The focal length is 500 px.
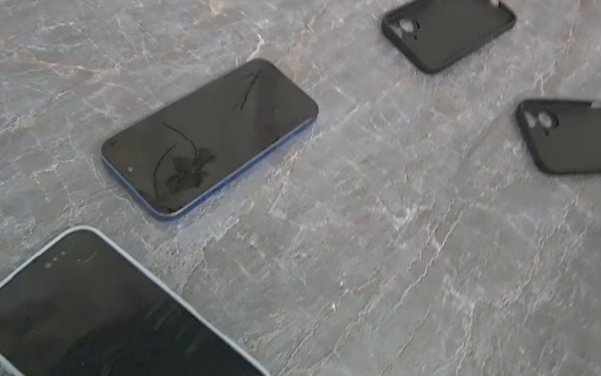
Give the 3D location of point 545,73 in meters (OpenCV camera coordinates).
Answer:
(0.246, -0.106, 0.469)

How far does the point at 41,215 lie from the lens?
331mm

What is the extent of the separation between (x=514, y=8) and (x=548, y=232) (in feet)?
0.888

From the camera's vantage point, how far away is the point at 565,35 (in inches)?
20.06

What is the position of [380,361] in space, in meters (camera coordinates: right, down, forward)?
(0.051, 0.098, 0.300)

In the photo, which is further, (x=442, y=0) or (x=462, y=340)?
(x=442, y=0)

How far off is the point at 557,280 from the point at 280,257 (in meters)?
0.201

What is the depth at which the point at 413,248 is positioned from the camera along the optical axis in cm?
34.5

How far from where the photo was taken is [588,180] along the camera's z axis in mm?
400

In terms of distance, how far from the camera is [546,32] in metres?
0.506

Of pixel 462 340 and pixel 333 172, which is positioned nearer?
pixel 462 340

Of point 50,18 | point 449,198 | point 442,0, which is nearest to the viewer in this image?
point 449,198

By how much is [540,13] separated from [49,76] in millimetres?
476

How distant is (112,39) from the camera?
0.418 m

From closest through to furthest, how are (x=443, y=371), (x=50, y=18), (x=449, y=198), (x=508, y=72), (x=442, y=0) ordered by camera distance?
(x=443, y=371), (x=449, y=198), (x=50, y=18), (x=508, y=72), (x=442, y=0)

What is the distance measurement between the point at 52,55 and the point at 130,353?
22.9 cm

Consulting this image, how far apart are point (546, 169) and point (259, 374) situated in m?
0.275

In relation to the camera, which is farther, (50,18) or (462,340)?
(50,18)

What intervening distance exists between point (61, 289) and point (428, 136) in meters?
0.274

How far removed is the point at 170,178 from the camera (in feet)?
1.125

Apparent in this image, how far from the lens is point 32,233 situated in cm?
32.4

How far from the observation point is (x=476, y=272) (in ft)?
1.116

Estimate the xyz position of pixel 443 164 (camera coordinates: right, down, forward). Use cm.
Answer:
(11.7, -1.7, 39.0)
